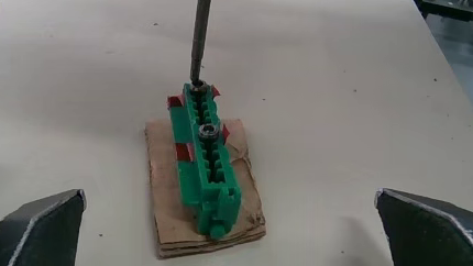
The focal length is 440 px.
How wide is the green block where the fingers would close on it?
1.3 cm

How far off is the green block from whoever took this picture?
9.8 cm

